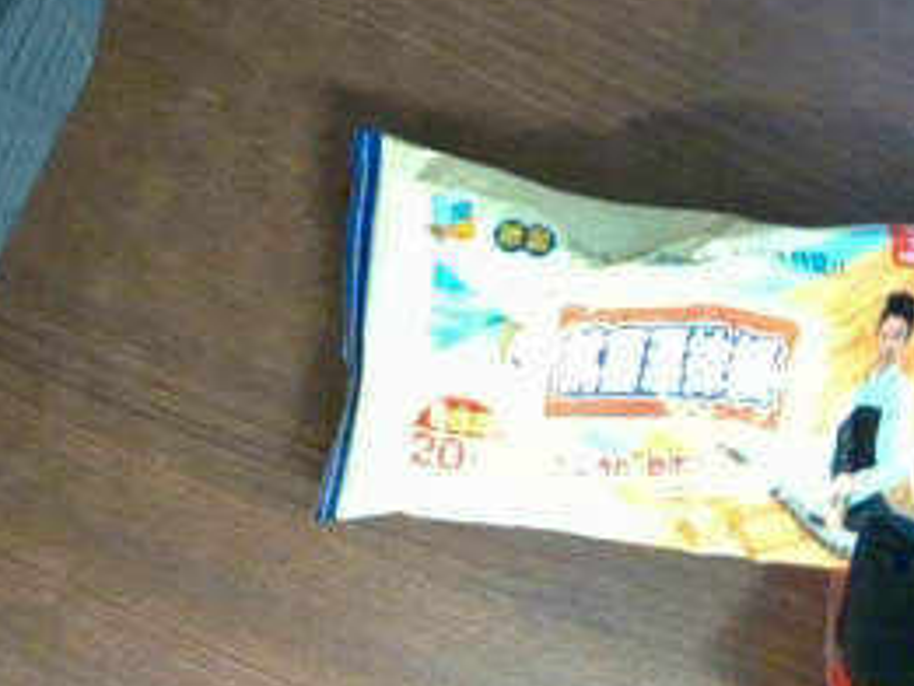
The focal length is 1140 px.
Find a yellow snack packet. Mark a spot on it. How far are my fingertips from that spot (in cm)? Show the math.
Where the fingertips would meet: pixel (282, 586), depth: about 9.5 cm
Yellow snack packet: pixel (660, 376), depth: about 38.3 cm
Ahead = object depth - fingertip depth = 38.3 - 9.5 = 28.8 cm
Right of the fingertips: about 12.4 cm
Down from the fingertips: about 3.1 cm
Straight-line distance = sqrt(ahead^2 + right^2 + down^2) = sqrt(28.8^2 + 12.4^2 + 3.1^2) = 31.5 cm
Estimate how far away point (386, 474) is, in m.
0.40
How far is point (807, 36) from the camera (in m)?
0.43
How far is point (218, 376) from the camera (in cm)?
42.1
